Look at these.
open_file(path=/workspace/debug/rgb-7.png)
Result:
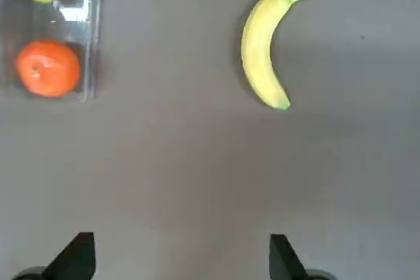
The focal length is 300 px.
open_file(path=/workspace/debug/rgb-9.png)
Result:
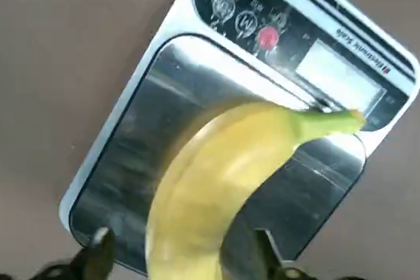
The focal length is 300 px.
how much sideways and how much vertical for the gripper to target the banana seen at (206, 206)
Right by 1.2 centimeters; up by 1.8 centimeters
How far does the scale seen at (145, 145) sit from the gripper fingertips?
Approximately 5.7 centimeters
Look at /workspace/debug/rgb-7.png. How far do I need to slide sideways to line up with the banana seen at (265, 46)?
Right by 9.5 centimeters
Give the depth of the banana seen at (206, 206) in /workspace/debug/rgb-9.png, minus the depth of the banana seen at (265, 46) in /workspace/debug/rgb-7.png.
-26.5 centimeters
